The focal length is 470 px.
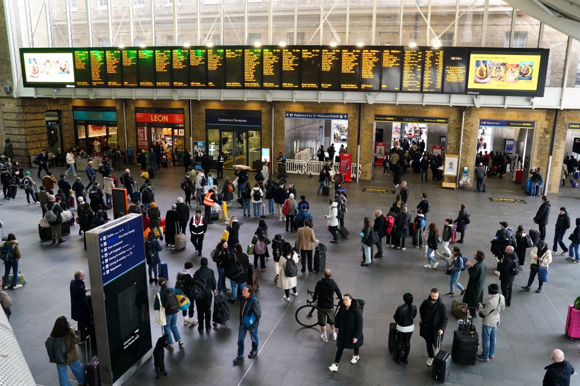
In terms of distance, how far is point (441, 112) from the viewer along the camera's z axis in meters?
22.7

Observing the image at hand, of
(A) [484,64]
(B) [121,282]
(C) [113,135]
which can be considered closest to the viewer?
(B) [121,282]

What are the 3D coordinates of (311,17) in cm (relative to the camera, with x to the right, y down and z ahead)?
(105, -860, 2325)

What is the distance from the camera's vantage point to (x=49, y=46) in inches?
1078

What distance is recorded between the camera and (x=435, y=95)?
21.4 meters

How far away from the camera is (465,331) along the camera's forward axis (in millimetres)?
8516

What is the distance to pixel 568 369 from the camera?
6.63 m

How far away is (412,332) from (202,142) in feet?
64.3

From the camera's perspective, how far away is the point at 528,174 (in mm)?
22000

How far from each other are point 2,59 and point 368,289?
25555 mm

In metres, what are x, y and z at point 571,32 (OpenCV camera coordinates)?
(10.11, -5.76, 17.03)

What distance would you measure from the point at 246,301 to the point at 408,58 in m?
15.3

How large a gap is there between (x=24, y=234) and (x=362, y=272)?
35.8 ft

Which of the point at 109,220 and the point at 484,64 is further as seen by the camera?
the point at 484,64

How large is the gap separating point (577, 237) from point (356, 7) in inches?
578

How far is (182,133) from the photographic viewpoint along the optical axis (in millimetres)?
27281

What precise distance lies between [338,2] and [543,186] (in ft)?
42.8

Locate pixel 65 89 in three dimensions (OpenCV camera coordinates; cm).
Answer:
(-1252, -580, 2642)

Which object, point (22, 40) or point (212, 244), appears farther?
point (22, 40)

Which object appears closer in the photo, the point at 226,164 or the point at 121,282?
the point at 121,282

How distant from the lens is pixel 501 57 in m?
19.5

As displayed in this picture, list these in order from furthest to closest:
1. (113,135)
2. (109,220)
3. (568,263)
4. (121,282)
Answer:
1. (113,135)
2. (109,220)
3. (568,263)
4. (121,282)

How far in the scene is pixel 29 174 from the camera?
19156 mm
